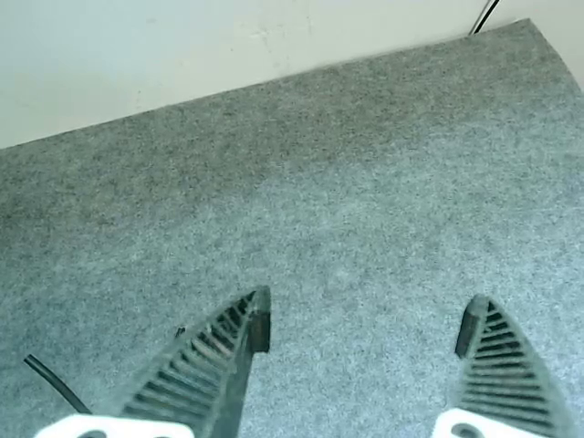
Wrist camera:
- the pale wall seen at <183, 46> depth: 33.8 centimeters.
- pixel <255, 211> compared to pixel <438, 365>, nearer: Pixel <438, 365>.
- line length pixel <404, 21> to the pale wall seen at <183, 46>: 20.9 centimeters.
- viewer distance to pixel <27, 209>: 33.4 centimeters.
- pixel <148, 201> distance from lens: 34.0 centimeters.
